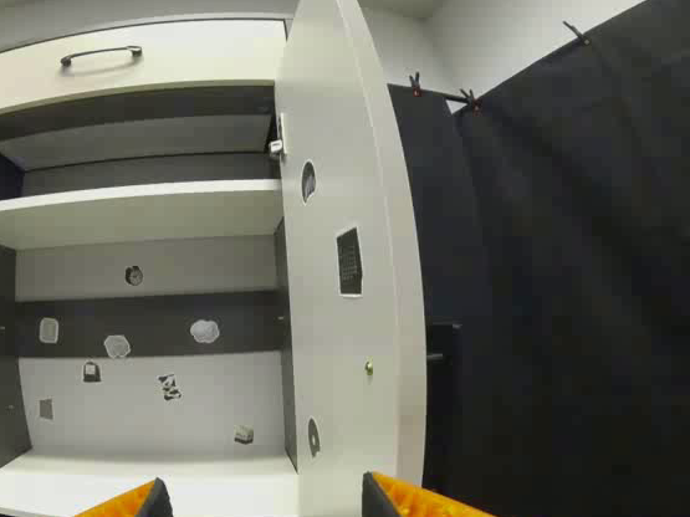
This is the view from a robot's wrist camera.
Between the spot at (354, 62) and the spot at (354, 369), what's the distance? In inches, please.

7.8 inches or so.

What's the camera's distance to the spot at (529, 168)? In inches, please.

It's about 35.3 inches away.

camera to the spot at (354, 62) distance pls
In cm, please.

That's 20.2 centimetres.

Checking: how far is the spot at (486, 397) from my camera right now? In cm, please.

Maybe 82.9 centimetres.

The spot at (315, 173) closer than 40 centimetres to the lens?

yes

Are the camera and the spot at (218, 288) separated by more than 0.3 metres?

yes

